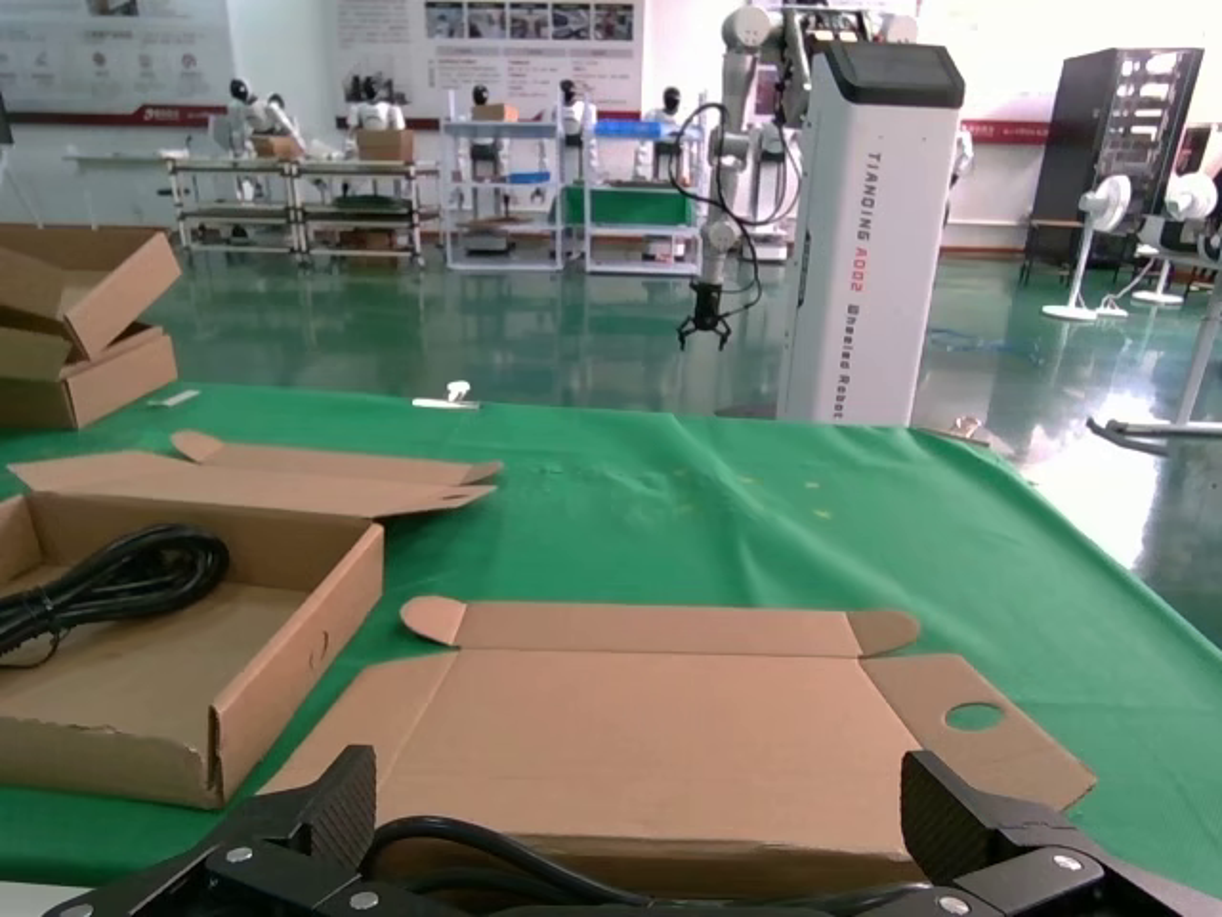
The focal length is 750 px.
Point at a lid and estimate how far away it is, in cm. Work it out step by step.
Location: (650, 738)
Endpoints: (305, 739), (1078, 762)
Apparent size = √((1078 − 305)² + (762 − 739)²) = 773 px
Physical size ≈ 34.6 cm
Distance from the camera = focal length × physical size / apparent size = 750 × 34.6 / 773 = 33.6 cm
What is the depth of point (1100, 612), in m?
0.465
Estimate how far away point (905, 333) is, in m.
1.520
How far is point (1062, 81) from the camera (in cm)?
465.2
